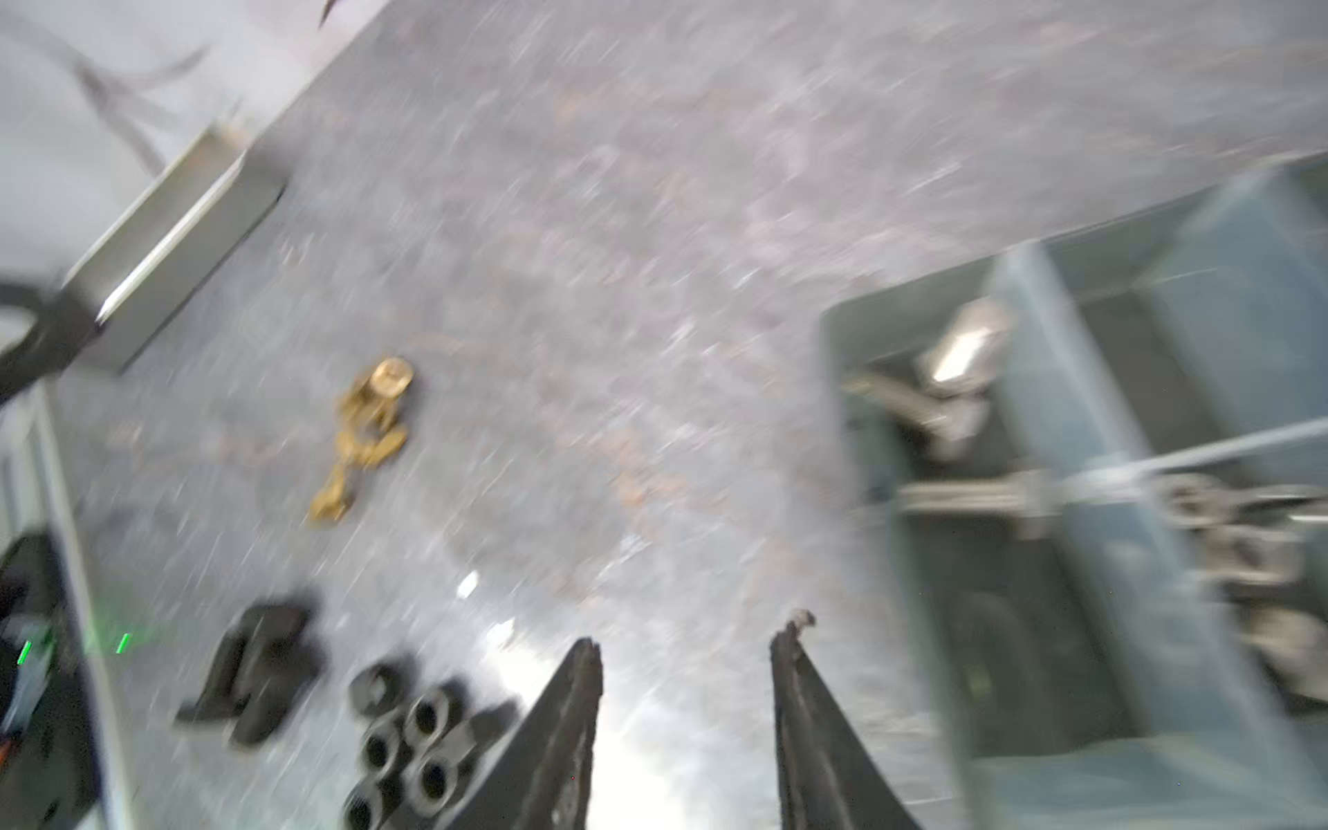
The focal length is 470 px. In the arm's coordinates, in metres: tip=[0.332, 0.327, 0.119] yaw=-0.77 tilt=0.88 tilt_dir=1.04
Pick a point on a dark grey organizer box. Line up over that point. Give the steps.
Dark grey organizer box: pixel (1118, 718)
Spot straight below the gripper: (748, 640)
Error right in the image ≈ 0.121 m
Error up in the image ≈ -0.020 m
Image right, in the arm's axes = (cos(yaw), sin(yaw)) = (cos(-0.77), sin(-0.77)) = (0.718, -0.696)
Image up, in the arm's axes = (-sin(yaw), cos(yaw)) = (0.696, 0.718)
Move = error right × image right + error up × image up = 0.121 × (0.718, -0.696) + (-0.020) × (0.696, 0.718) = (0.073, -0.099) m
Goal = tip + move = (0.332, 0.327) + (0.073, -0.099) = (0.405, 0.228) m
Length of the move = √(0.073² + (-0.099)²) = 0.123 m
Lined up before moving (within 0.02 m)? 0.123 ≥ 0.02, so no
